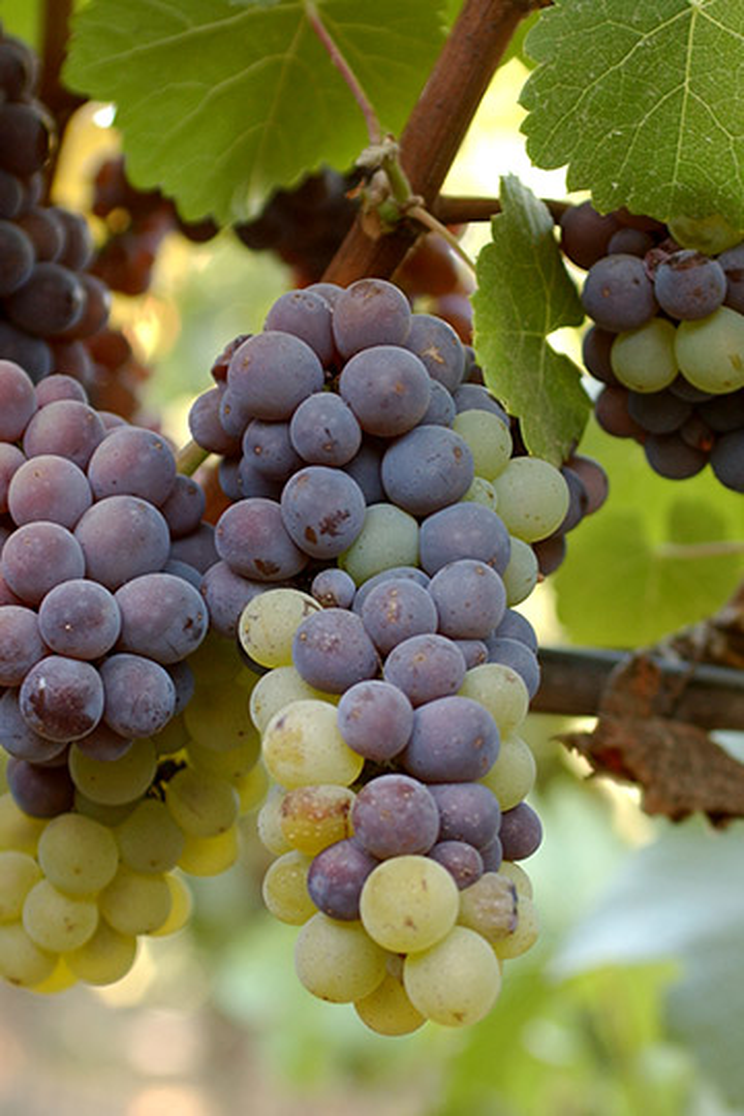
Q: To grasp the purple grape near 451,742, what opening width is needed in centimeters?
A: 1.4 centimetres.
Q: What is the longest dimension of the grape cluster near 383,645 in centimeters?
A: 11.8 centimetres.
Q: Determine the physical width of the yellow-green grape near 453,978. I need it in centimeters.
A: 1.4 centimetres.
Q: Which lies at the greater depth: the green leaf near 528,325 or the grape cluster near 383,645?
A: The green leaf.
